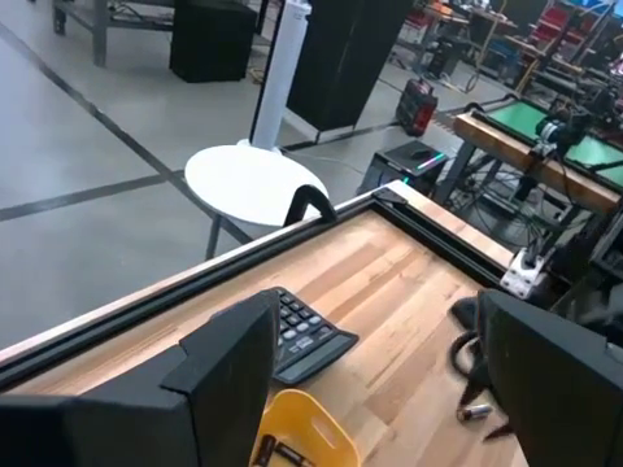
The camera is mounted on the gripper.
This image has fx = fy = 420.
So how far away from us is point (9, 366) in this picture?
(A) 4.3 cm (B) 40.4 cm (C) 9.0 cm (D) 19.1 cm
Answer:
B
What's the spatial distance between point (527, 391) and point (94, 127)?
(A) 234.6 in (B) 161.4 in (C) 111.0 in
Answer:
C
